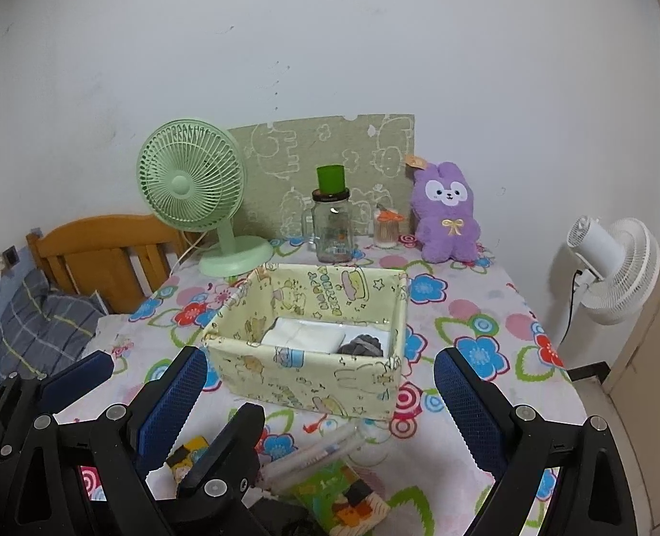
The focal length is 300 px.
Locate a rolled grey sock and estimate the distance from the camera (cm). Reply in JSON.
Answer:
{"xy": [363, 345], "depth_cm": 32.2}

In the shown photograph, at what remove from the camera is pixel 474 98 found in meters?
0.527

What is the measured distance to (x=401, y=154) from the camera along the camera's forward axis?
2.017 feet

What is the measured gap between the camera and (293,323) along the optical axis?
15.39 inches

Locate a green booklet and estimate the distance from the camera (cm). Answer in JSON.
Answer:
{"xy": [342, 499], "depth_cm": 18.6}

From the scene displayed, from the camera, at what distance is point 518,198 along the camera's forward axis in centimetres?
62.1

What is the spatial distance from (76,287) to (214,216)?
0.931 meters

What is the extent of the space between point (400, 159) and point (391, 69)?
20.8 centimetres

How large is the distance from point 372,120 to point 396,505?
0.659 meters

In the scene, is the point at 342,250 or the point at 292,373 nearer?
the point at 292,373

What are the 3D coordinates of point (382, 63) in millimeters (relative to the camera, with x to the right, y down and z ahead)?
(116, -438, 516)

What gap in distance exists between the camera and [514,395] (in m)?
0.275

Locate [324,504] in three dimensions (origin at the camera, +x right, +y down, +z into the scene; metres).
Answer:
(-0.002, 0.190, 0.182)

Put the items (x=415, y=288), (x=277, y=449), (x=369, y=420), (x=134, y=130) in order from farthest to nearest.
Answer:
1. (x=134, y=130)
2. (x=415, y=288)
3. (x=369, y=420)
4. (x=277, y=449)

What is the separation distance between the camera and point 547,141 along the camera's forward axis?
539mm

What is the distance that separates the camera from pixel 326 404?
27.6 centimetres

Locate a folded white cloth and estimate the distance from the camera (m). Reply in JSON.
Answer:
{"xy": [303, 335], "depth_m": 0.366}

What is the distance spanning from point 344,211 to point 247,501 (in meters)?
0.489

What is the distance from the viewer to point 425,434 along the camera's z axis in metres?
0.257

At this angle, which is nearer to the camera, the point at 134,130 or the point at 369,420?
the point at 369,420
